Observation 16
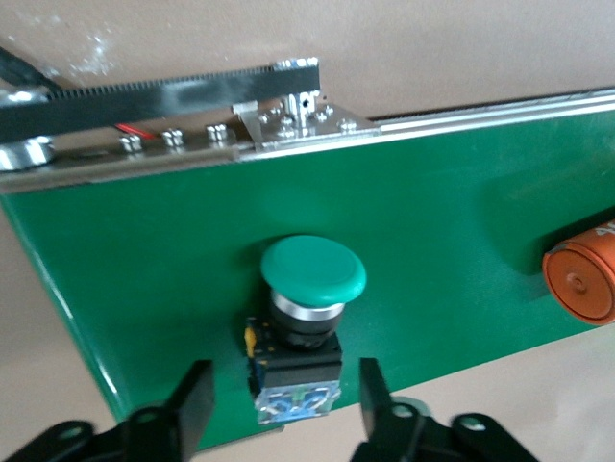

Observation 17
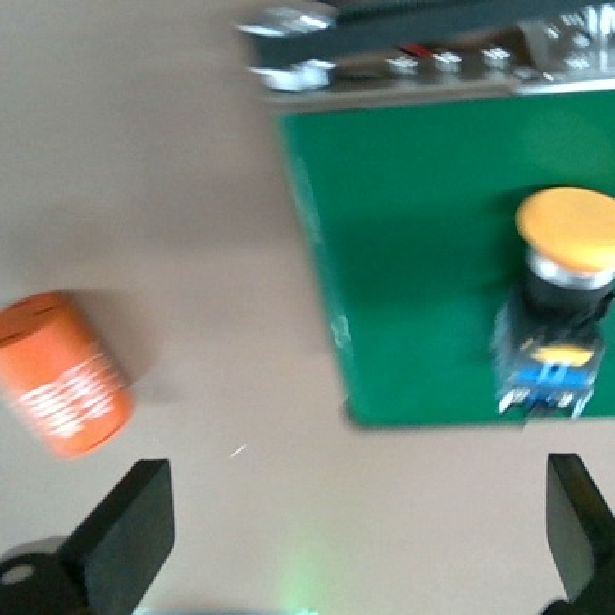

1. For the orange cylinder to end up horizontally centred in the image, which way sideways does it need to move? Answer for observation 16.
Left.
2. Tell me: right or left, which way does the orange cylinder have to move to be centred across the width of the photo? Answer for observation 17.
Right.
